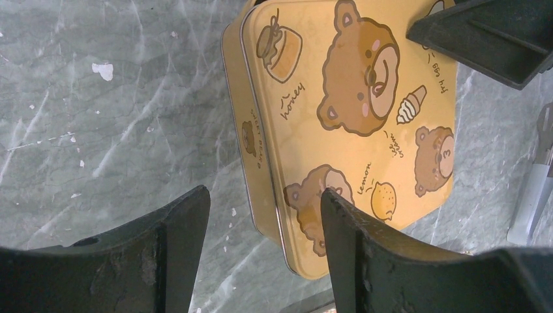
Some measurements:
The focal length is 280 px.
**Pixel (x=137, y=61) — depth, in centimetres? Tell me briefly.**
About 19.1 centimeters from the camera.

**Find the depth of pixel (x=524, y=178). Use centimetres. Tell me briefly.**
45.2 centimeters from the camera.

**Depth reading at pixel (x=309, y=22), in centimetres? Tell me briefly.**
16.9 centimeters from the camera.

